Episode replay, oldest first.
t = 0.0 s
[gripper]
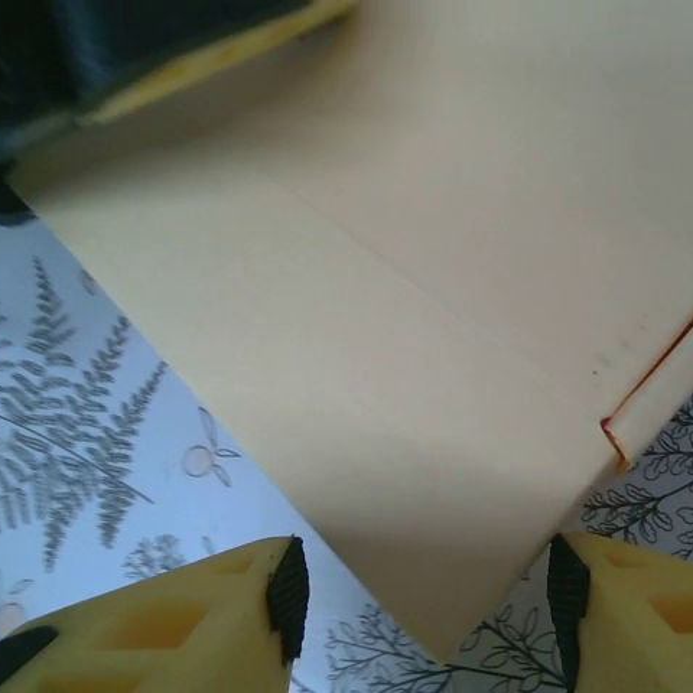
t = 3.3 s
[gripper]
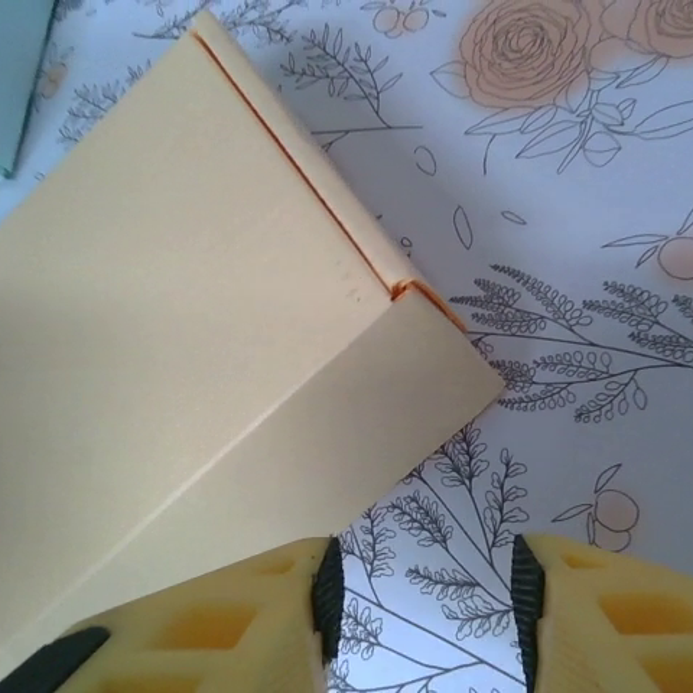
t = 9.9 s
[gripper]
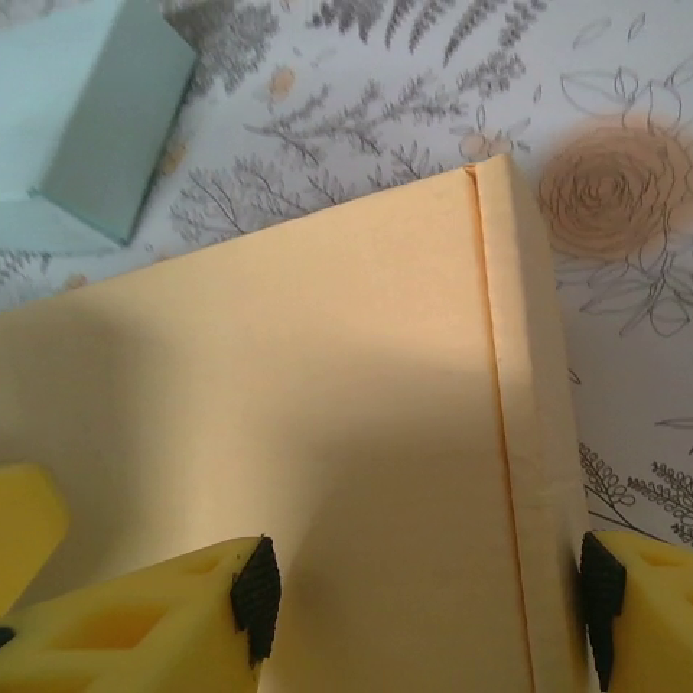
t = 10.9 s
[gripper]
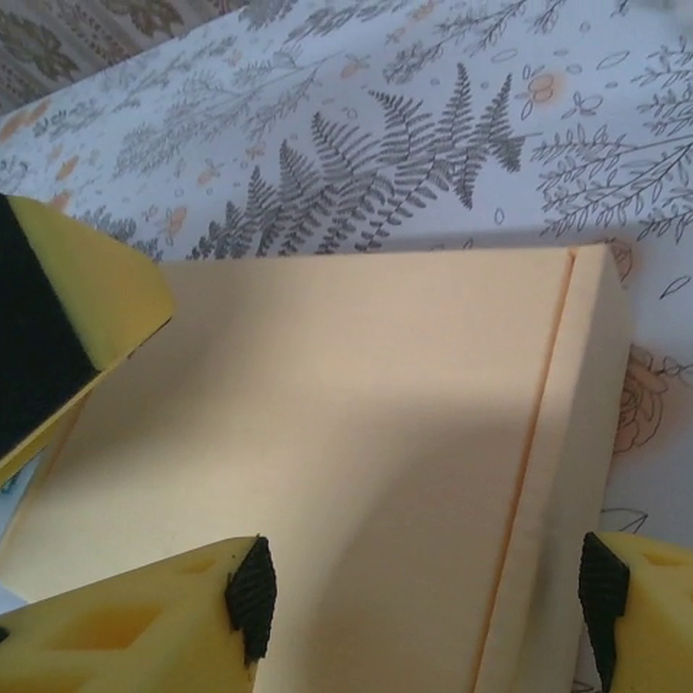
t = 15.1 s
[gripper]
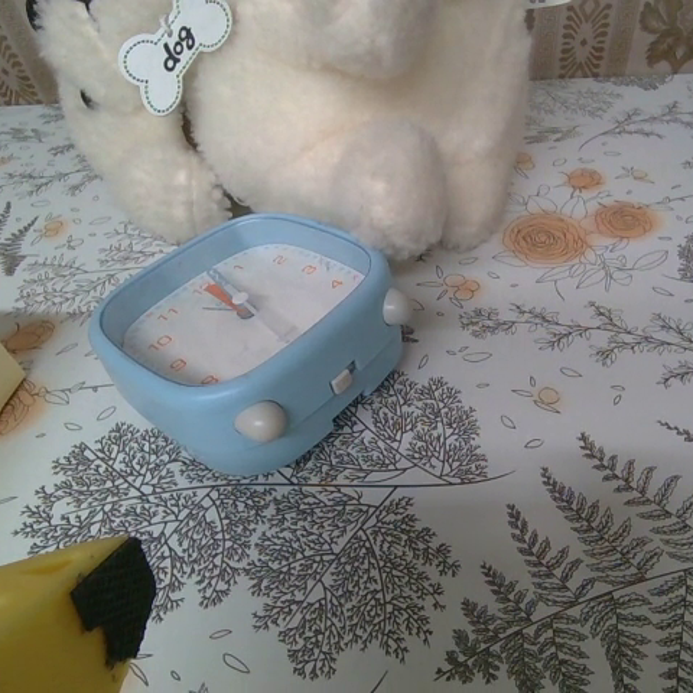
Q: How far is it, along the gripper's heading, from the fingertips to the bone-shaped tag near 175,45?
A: ~177mm
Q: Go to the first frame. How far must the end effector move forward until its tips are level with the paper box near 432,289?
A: ~17mm
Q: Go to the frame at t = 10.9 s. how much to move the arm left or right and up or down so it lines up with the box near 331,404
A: left by 20mm, up by 9mm
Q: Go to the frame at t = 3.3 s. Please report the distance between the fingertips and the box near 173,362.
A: ~69mm
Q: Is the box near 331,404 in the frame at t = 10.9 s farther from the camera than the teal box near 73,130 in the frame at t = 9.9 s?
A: no
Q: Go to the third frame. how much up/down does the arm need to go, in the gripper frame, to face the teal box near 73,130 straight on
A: up by 55mm
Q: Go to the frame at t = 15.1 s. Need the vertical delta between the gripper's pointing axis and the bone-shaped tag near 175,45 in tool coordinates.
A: up by 86mm
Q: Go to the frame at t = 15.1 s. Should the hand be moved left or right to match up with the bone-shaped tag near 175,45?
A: left
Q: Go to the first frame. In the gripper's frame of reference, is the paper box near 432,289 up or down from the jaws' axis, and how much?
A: up by 42mm
